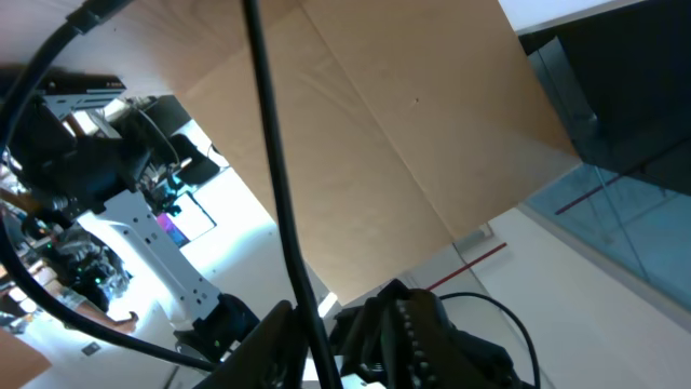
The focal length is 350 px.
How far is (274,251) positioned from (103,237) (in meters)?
2.696

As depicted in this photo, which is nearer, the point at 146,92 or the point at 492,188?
the point at 146,92

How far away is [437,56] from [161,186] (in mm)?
2148

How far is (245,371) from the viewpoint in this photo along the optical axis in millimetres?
61

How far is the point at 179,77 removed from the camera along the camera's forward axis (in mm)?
787

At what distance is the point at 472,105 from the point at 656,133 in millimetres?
393

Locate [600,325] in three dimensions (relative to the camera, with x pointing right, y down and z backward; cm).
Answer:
(135.8, 70.3, -186.5)

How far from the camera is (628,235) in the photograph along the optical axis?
1176mm

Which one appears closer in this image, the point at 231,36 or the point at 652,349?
the point at 231,36

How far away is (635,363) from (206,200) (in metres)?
2.980

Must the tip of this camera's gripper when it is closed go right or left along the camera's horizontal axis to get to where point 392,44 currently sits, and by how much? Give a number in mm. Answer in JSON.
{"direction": "right", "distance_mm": 114}

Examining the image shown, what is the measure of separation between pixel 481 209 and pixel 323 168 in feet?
1.535

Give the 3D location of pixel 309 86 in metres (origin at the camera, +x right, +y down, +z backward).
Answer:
(-0.102, -0.283, -0.921)

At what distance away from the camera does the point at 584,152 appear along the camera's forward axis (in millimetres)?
1049

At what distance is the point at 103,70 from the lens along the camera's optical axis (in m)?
0.522

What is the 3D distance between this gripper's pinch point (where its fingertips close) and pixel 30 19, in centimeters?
44.0

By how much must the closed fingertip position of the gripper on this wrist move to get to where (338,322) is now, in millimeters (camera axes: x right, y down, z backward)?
(-9, 98, -267)

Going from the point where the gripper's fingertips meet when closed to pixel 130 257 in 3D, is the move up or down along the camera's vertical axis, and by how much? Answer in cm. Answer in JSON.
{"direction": "down", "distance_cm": 4.3}

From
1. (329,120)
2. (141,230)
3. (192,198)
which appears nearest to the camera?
(141,230)

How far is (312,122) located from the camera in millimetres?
947

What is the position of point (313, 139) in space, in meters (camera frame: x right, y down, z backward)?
(-0.094, -0.150, -0.961)

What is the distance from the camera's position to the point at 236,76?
0.913m

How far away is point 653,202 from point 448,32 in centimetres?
73.1

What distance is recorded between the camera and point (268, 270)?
3.097m

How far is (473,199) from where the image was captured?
1003mm

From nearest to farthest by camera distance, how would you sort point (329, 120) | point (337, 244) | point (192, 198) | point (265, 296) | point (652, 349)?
point (329, 120) < point (337, 244) < point (652, 349) < point (192, 198) < point (265, 296)

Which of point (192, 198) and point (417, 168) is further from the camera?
point (192, 198)
